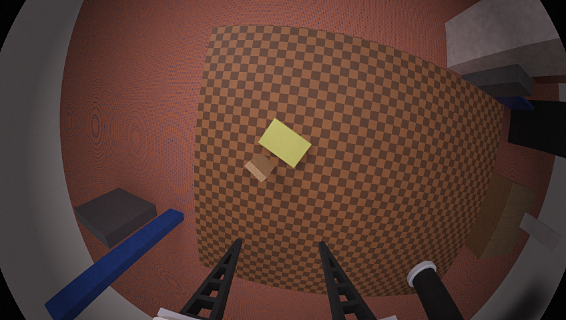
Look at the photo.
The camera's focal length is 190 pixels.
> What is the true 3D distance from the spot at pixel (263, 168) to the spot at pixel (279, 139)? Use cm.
6.3 centimetres
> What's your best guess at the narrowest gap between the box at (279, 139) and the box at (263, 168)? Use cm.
1.4 centimetres
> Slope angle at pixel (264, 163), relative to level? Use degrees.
90°
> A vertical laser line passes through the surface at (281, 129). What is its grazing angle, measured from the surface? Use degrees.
89°
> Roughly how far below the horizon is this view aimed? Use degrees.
75°
